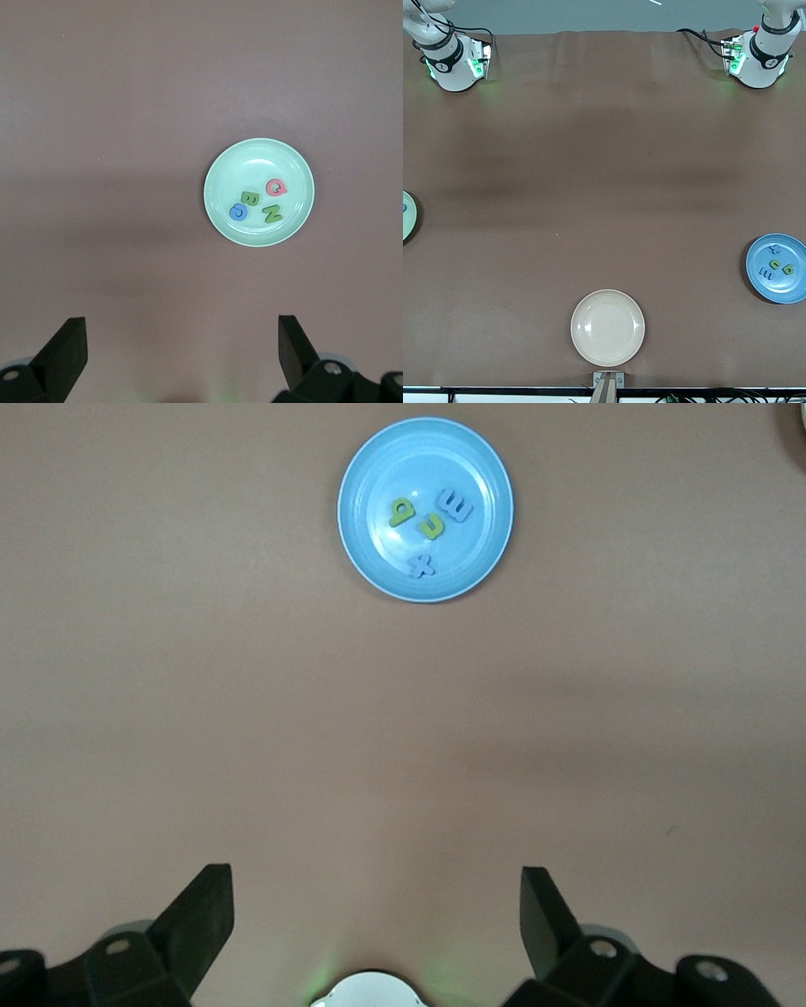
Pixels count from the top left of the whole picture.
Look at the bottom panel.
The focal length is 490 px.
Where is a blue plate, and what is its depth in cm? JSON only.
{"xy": [390, 460], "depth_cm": 55.5}
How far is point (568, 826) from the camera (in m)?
0.649
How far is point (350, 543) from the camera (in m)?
0.564
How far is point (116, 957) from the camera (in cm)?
10.1
